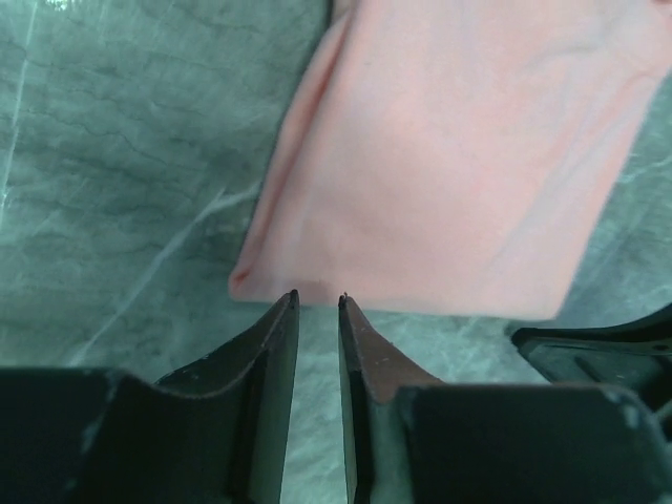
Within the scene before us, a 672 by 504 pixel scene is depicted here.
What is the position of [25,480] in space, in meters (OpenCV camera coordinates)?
(-0.022, 0.016, 0.029)

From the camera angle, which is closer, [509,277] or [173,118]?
[173,118]

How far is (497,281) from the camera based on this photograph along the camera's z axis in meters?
0.226

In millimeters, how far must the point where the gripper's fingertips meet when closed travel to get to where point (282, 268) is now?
21

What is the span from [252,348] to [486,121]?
152mm

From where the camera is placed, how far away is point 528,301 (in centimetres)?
25.1

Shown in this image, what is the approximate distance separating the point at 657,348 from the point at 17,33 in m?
0.332

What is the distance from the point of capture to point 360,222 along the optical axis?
0.165 m

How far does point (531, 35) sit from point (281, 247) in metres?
0.148

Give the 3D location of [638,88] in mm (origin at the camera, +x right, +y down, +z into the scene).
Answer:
(186, -101, 248)

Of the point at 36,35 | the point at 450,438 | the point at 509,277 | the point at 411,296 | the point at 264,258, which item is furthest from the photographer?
the point at 509,277

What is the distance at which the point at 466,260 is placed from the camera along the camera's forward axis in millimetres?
205

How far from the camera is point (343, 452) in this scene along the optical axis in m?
0.056

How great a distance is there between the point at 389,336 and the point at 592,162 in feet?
0.526

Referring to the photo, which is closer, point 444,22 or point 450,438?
point 450,438

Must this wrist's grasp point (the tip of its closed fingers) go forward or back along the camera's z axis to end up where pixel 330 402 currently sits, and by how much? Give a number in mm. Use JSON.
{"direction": "forward", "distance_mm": 67}

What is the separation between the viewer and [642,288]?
433mm

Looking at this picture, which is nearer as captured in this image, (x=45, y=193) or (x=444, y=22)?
(x=45, y=193)

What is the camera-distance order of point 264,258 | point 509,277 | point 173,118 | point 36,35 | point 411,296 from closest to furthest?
point 36,35 → point 173,118 → point 264,258 → point 411,296 → point 509,277

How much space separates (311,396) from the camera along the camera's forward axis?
0.677ft

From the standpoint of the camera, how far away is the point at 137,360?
14.7 centimetres

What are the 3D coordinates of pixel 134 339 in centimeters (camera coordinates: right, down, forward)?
(-7.1, 3.0, 14.4)

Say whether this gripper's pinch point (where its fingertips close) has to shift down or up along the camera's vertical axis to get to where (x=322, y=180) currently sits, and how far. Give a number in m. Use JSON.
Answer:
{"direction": "up", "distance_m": 0.045}

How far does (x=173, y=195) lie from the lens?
134 millimetres

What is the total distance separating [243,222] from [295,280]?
31 millimetres

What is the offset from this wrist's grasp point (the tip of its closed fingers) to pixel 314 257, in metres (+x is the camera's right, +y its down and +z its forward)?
(-0.002, -0.016, 0.014)

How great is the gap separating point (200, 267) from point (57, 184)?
51mm
